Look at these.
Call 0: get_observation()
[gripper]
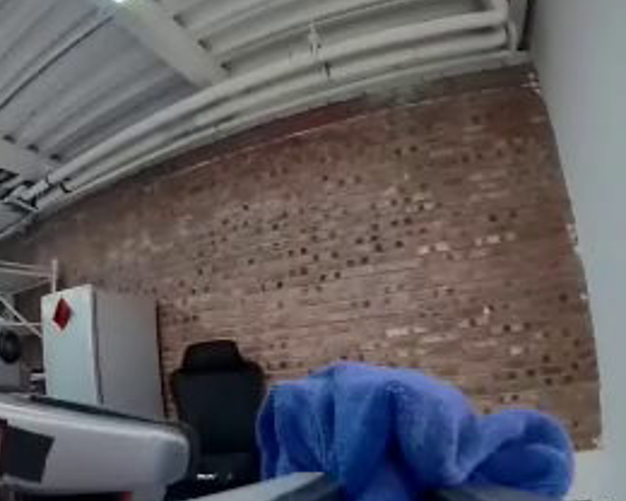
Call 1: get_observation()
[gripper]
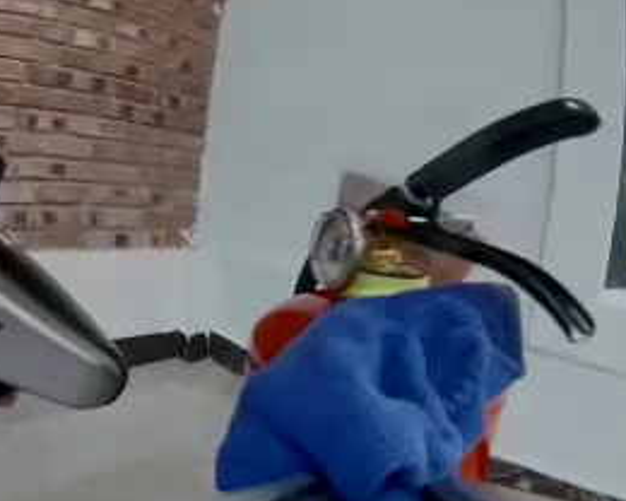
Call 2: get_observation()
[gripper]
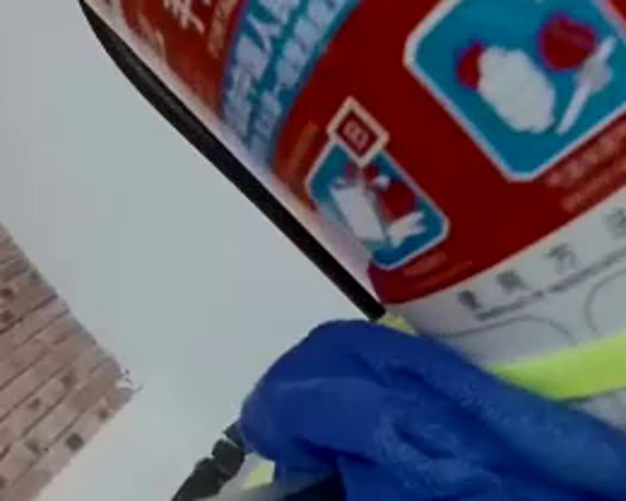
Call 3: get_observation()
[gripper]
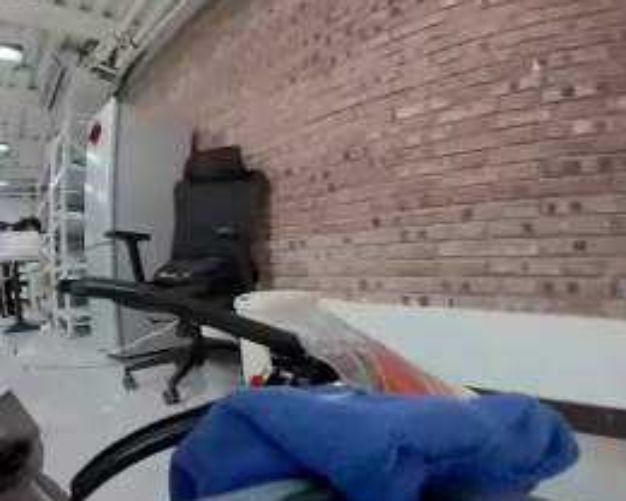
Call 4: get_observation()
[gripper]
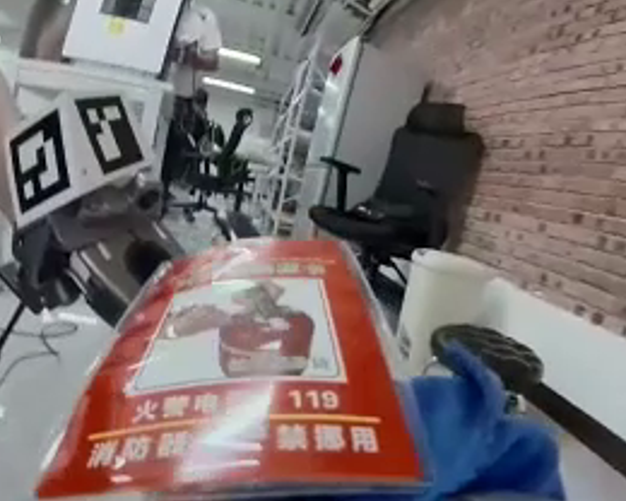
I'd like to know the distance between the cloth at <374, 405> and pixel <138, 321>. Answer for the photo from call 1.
1.15 m or so.
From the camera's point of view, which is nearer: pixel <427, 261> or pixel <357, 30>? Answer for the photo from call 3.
The closer one is pixel <427, 261>.
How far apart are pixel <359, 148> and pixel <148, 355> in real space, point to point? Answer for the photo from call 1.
My estimate is 0.87 m.
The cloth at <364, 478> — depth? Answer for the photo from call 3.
I'd estimate 0.08 m.
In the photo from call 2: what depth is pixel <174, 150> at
0.68 m.
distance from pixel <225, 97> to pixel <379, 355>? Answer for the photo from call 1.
Around 1.22 m.
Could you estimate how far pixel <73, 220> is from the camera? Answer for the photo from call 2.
It's roughly 0.87 m from the lens.
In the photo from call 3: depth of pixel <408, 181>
I'd say 1.35 m.
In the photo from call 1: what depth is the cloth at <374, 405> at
Its depth is about 0.09 m.
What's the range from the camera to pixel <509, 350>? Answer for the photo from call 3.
Somewhere near 1.01 m.
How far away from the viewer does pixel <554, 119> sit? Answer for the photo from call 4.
Maybe 1.28 m.
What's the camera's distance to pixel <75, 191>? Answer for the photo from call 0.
Looks like 3.02 m.
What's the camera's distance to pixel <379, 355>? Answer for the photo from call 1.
Pixel <379, 355> sits about 0.10 m away.
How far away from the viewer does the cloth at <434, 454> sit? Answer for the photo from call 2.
Depth: 0.07 m.
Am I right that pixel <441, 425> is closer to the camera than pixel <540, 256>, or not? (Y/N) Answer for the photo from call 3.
Y.
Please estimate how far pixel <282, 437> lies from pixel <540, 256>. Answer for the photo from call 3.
It's about 1.14 m.
